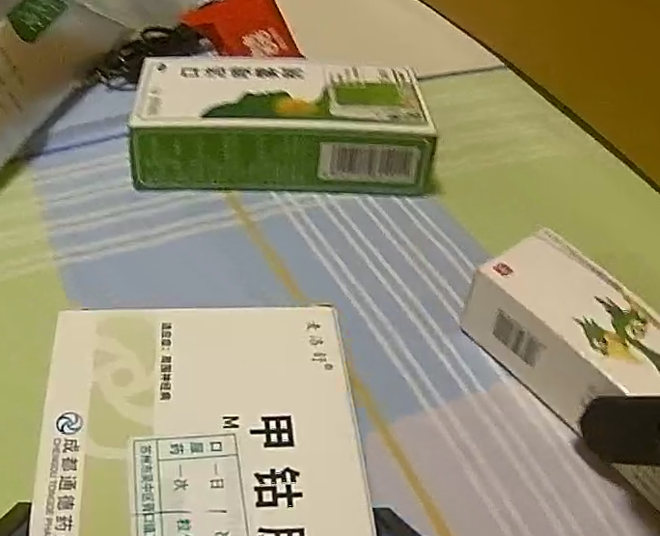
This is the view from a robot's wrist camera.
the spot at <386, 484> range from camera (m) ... 0.19
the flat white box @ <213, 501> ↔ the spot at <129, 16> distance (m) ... 0.27
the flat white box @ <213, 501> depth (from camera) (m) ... 0.13
